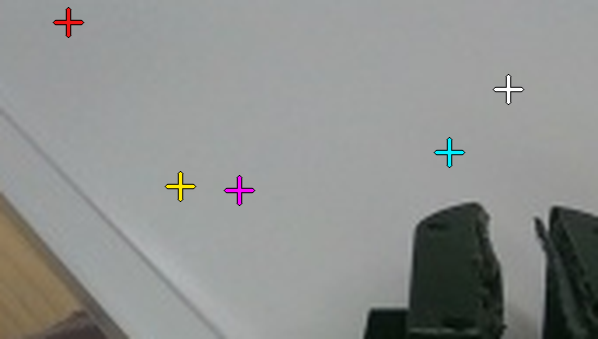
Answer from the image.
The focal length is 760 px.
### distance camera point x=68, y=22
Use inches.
Point x=68, y=22 sits about 7 inches away.

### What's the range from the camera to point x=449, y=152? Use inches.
5 inches from the camera.

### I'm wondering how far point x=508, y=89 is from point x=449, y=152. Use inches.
My estimate is 1 inch.

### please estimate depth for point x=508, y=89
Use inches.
About 6 inches from the camera.

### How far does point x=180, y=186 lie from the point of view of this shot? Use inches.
Close to 5 inches.

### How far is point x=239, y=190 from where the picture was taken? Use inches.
It's roughly 5 inches from the lens.

